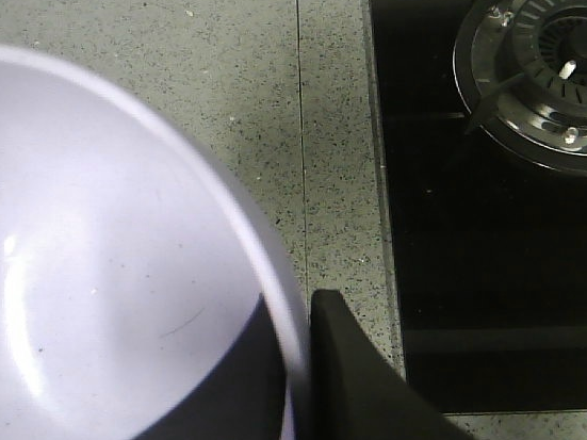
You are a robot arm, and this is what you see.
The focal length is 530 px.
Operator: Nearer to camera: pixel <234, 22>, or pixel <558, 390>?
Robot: Pixel <558, 390>.
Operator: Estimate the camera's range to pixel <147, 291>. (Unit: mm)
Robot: About 151 mm.
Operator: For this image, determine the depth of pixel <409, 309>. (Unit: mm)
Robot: About 350 mm.
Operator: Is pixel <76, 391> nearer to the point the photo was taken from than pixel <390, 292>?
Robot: Yes.
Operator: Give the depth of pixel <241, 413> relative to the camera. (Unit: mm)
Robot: About 72 mm.
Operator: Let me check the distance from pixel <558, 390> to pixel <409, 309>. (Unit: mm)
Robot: About 99 mm.
